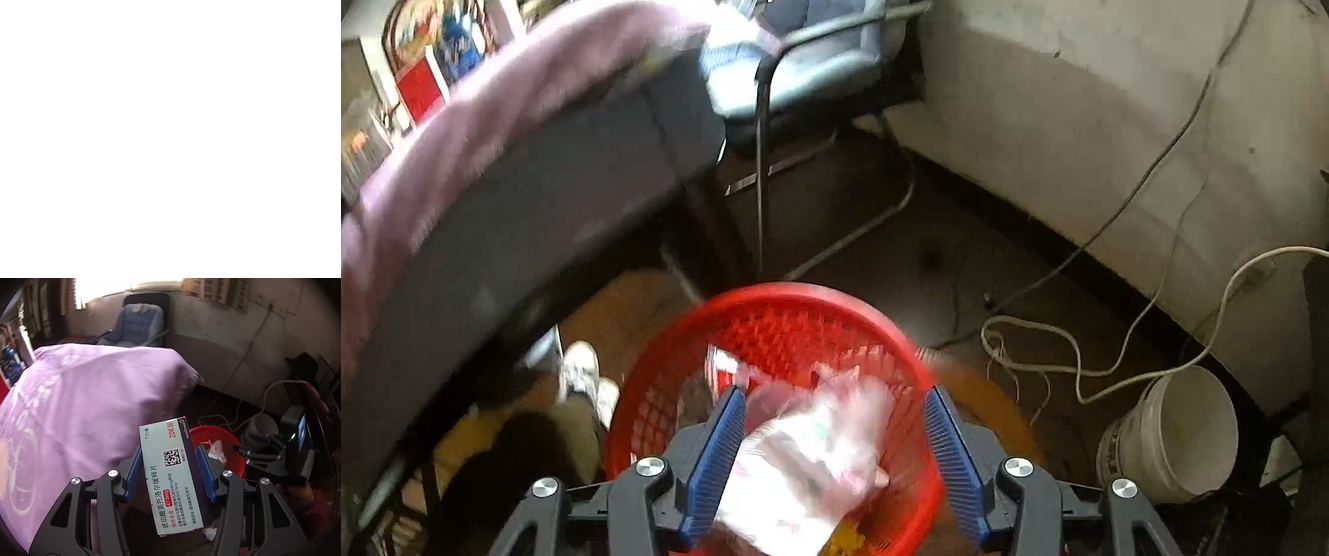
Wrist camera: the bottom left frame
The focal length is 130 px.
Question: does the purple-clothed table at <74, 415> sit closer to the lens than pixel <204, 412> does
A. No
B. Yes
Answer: B. Yes

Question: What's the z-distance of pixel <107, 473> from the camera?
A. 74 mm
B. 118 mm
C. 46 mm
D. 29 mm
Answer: A. 74 mm

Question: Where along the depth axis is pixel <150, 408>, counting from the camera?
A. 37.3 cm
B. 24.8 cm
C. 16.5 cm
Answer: C. 16.5 cm

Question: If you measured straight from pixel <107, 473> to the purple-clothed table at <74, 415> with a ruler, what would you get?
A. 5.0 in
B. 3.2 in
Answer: A. 5.0 in

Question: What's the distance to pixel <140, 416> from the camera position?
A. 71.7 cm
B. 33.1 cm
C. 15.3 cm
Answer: C. 15.3 cm

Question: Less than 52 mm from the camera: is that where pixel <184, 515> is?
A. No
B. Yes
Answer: A. No

